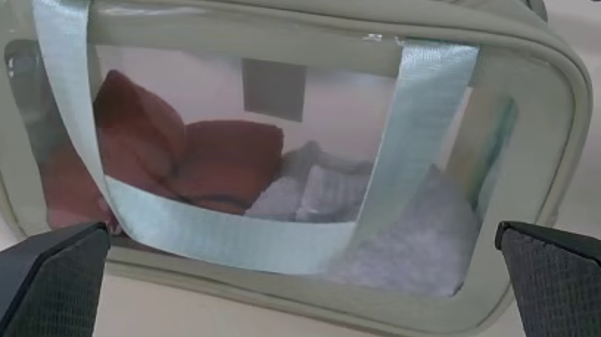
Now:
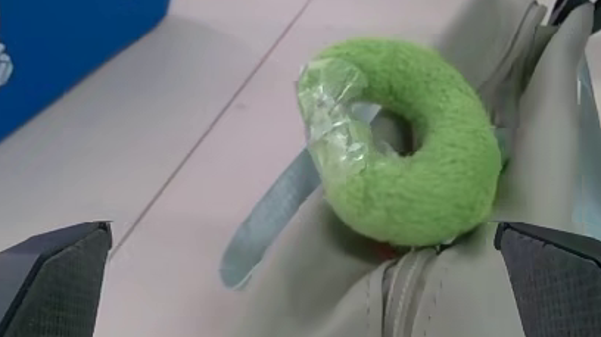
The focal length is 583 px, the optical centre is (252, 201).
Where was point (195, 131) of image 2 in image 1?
hidden
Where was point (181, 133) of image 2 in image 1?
hidden
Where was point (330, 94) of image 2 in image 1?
moved
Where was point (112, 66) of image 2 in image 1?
out of view
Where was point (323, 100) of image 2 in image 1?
moved
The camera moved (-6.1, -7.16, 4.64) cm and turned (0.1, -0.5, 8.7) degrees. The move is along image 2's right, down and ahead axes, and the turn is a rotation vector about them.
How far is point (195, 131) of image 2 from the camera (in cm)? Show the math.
In image 1: hidden, so can't triangulate
Estimated depth: about 44.1 cm
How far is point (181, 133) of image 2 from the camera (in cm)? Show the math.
In image 1: hidden, so can't triangulate
Estimated depth: about 44.3 cm
